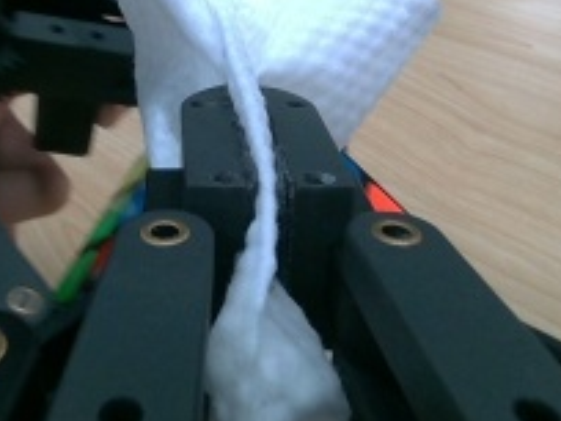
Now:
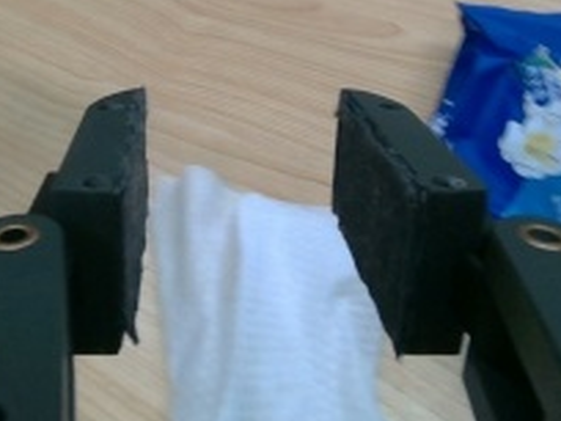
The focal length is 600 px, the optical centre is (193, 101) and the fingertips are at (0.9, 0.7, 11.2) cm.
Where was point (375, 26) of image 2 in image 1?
out of view
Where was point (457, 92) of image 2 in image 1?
out of view
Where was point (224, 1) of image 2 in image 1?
[508, 123]
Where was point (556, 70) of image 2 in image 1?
out of view
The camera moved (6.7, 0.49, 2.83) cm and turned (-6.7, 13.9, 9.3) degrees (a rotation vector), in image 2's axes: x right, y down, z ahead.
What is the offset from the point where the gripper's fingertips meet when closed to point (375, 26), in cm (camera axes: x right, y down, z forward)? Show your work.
Match in image 1: out of view, so can't triangulate
Depth by eye ≈ 28.5 cm
Right of the camera = (x - centre x) × depth / focal length = (375 - 193) × 28.5 / 600 = 8.6 cm
Down from the camera = (y - centre y) × depth / focal length = (26 - 101) × 28.5 / 600 = -3.6 cm
Offset = (right, down, depth) - fingertips = (8.6, -3.6, 28.5) - (0.9, 0.7, 11.2) = (7.7, -4.3, 17.3) cm
Between the fingers? no
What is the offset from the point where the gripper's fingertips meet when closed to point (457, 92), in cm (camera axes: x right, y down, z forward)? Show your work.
Match in image 1: out of view, so can't triangulate
Depth by eye ≈ 22.5 cm
Right of the camera = (x - centre x) × depth / focal length = (457 - 193) × 22.5 / 600 = 9.9 cm
Down from the camera = (y - centre y) × depth / focal length = (92 - 101) × 22.5 / 600 = -0.3 cm
Offset = (right, down, depth) - fingertips = (9.9, -0.3, 22.5) - (0.9, 0.7, 11.2) = (9.0, -1.0, 11.3) cm
Between the fingers? no
